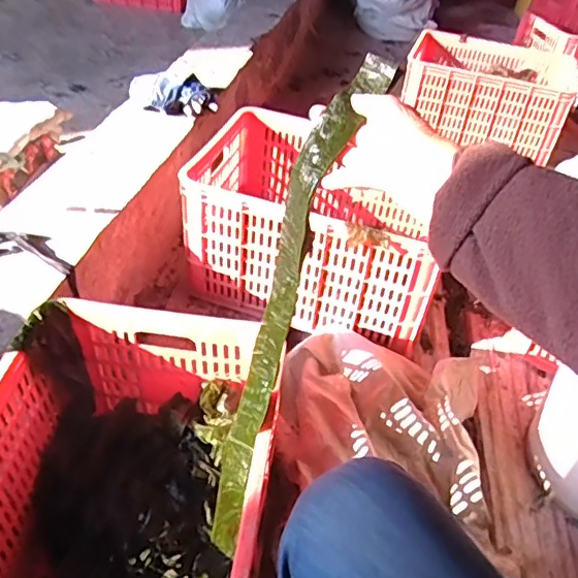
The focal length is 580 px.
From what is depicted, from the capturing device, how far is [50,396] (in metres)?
0.791

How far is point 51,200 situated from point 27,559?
2.759 feet

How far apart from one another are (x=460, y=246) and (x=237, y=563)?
0.354 meters

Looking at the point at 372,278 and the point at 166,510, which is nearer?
the point at 166,510

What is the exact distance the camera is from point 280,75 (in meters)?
2.134

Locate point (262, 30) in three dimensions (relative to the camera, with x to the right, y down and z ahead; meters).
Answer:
(-0.092, -0.903, 2.013)

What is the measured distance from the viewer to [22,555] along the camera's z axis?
735 millimetres

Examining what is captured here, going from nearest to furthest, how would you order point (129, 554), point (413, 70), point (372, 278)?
1. point (129, 554)
2. point (372, 278)
3. point (413, 70)

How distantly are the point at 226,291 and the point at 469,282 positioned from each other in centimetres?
78.1

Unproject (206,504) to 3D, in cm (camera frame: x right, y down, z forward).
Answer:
(-10.2, 26.6, 71.4)

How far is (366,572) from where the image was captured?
396mm

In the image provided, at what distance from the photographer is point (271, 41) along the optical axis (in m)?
2.091

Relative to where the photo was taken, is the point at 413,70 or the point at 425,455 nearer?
the point at 425,455

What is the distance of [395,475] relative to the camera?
441 mm

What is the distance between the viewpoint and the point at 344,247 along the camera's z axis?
3.246 feet

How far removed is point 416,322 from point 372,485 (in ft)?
2.095

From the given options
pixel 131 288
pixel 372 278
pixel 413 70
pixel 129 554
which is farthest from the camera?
pixel 413 70

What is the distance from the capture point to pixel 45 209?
1.338 meters

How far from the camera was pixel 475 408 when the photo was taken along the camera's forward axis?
1030mm

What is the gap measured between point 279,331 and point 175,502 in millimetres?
292

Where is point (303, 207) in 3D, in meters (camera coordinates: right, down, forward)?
(0.014, -0.076, 0.538)

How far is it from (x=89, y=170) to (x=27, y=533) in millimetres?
834

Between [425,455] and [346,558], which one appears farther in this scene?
[425,455]
